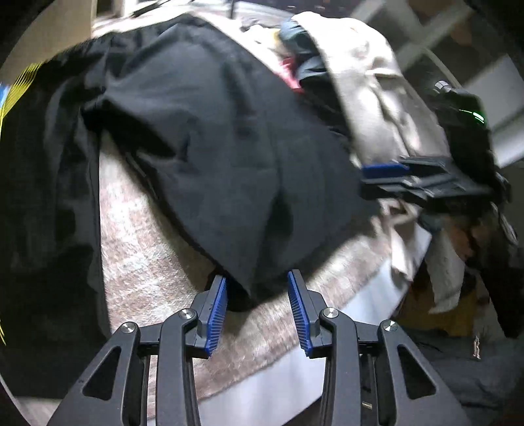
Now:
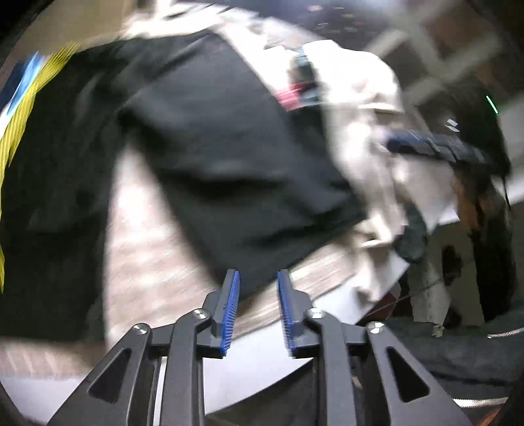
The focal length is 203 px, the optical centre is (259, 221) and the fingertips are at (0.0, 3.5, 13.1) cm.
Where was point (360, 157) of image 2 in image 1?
[378, 124]
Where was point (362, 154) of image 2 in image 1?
[379, 121]
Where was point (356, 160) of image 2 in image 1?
[375, 128]
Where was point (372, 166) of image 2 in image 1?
[390, 134]
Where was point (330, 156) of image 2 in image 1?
[349, 127]
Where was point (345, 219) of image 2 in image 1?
[366, 203]
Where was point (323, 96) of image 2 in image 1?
[323, 65]
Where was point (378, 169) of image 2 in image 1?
[395, 137]
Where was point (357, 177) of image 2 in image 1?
[380, 147]
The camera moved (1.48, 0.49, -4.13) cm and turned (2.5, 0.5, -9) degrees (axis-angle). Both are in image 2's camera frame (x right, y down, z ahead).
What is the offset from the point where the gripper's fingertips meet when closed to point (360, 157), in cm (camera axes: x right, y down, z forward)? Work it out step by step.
Match in image 1: (378, 124)
Lens distortion: too large to triangulate
Estimated depth: about 24.4 cm
Right of the camera: about 14.0 cm
Down from the camera: about -8.8 cm
From the fingertips = (right, down, depth) - fingertips = (14.0, -8.8, 24.4) - (0.0, 3.5, 13.1) = (14.0, -12.3, 11.3) cm
Between the fingers? no
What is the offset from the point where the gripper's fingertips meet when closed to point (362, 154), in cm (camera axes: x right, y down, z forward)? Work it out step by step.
Match in image 1: (379, 121)
Lens distortion: too large to triangulate
Estimated depth: about 24.4 cm
Right of the camera: about 14.4 cm
Down from the camera: about -9.3 cm
From the fingertips = (right, down, depth) - fingertips = (14.4, -9.3, 24.4) - (0.0, 3.5, 13.1) = (14.4, -12.8, 11.3) cm
Between the fingers? no
